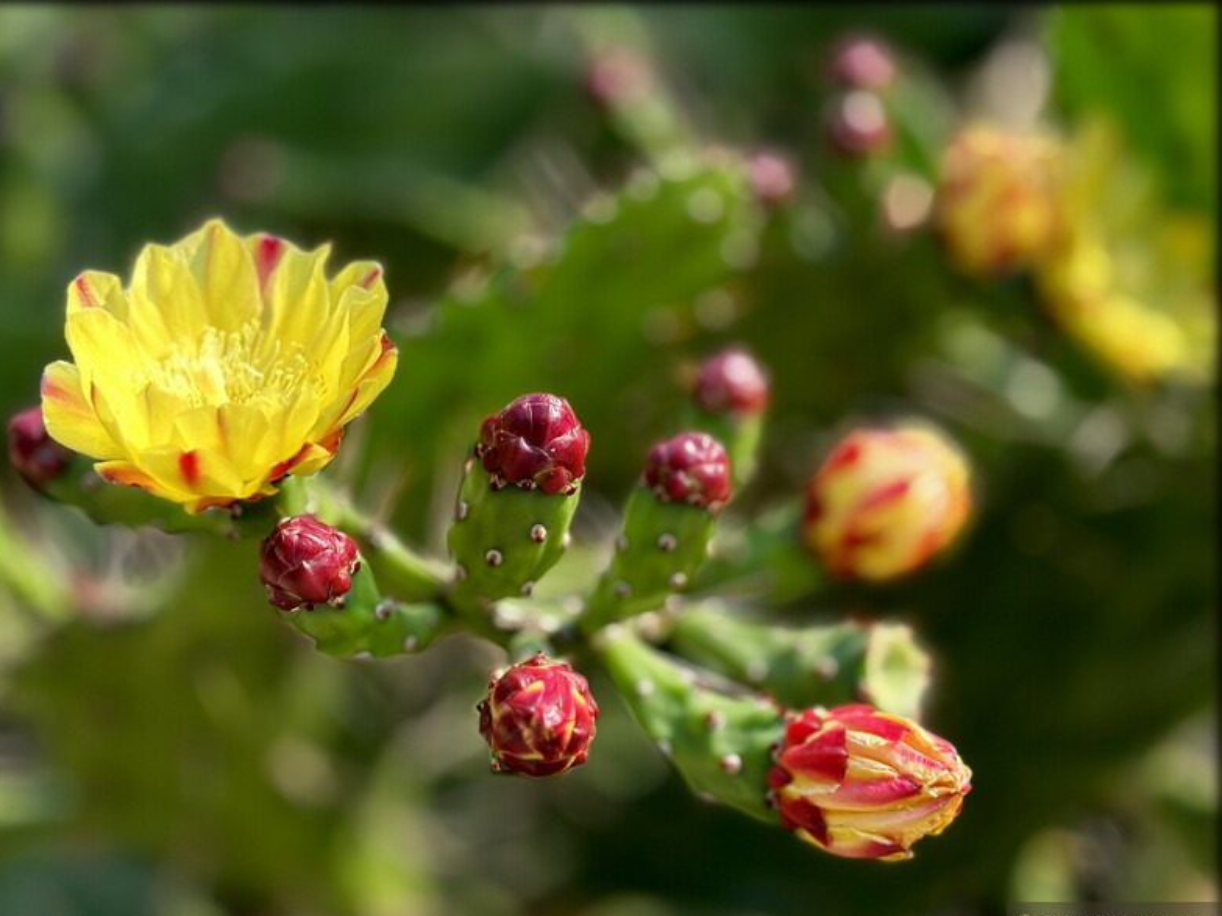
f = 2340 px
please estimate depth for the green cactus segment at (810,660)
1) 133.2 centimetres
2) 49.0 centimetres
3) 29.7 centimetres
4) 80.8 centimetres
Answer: 2
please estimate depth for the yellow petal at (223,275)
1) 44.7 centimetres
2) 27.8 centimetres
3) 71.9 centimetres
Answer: 1
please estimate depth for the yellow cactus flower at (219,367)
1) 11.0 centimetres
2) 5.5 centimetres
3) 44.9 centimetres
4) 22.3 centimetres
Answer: 3
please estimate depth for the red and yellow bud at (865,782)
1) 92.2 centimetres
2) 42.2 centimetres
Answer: 2
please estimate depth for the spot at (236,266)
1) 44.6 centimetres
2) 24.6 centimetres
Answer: 1
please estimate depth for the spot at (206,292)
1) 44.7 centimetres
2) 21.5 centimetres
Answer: 1
